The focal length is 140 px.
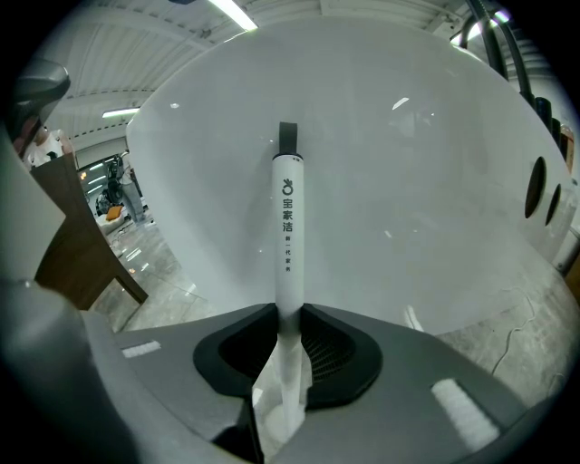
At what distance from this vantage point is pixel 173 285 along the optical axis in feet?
1.71

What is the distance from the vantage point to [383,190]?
18.9cm

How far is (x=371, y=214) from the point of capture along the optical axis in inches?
8.05

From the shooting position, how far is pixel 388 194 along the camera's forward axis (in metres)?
0.19

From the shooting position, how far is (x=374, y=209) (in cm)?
20.1
